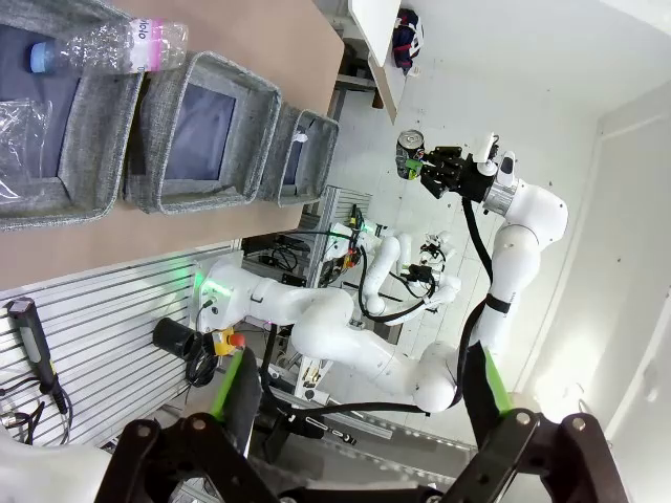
Depth of the spot at column 536, row 386 from the viewer?
318.0 cm
Which object lies further away from the lens, the spot at column 365, row 302 or the spot at column 28, row 418?
the spot at column 365, row 302
In this picture, how far from the camera is the spot at column 156, row 197?
44.0 cm
Looking at this photo, what's the depth of the spot at column 163, row 246?
59.5 cm
Depth reading at the spot at column 282, row 306?
95.7 cm
What's the length of the vector from the spot at column 28, row 418 to the spot at column 163, row 246?
40.3 cm
